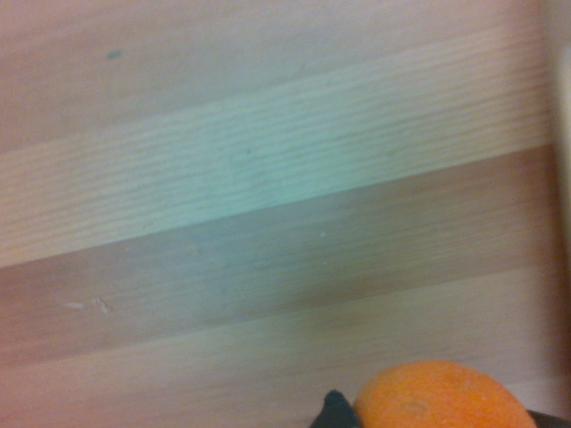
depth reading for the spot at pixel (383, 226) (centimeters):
19.0
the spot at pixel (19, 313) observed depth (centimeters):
20.3
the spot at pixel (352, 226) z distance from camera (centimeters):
19.1
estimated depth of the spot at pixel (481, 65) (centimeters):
18.1
